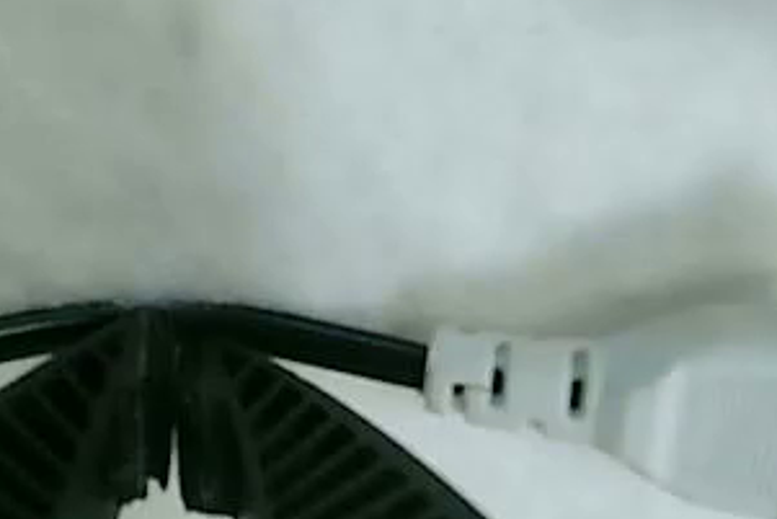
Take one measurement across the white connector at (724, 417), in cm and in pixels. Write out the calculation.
Actual size ≈ 2.4 cm
Edges: (693, 502), (766, 303)
Apparent size = √((766 − 693)² + (502 − 303)²) = 212 px
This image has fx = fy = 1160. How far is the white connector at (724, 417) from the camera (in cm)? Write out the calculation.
Distance from the camera = focal length × actual size ÷ apparent size = 1160 × 2.4 ÷ 212 = 13.1 cm
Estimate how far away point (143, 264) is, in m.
0.14
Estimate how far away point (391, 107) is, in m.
0.13
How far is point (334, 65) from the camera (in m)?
0.13
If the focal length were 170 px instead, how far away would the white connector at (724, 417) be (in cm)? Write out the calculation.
Distance from the camera = focal length × actual size ÷ apparent size = 170 × 2.4 ÷ 212 = 1.9 cm
